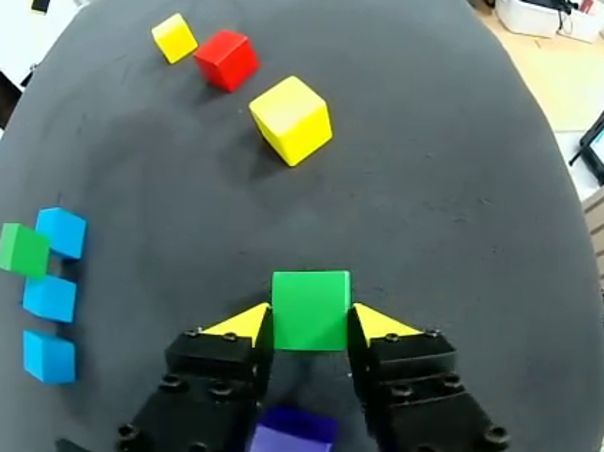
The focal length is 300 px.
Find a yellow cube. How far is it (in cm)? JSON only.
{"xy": [292, 120], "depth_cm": 14.1}
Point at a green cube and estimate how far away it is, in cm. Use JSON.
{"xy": [311, 308], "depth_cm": 10.2}
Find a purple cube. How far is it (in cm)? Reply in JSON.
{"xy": [289, 449], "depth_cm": 8.2}
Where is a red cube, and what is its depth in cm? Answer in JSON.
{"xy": [226, 59], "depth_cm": 17.8}
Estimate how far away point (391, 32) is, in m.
0.203
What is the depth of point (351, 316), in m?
0.105
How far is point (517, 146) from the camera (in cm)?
14.8
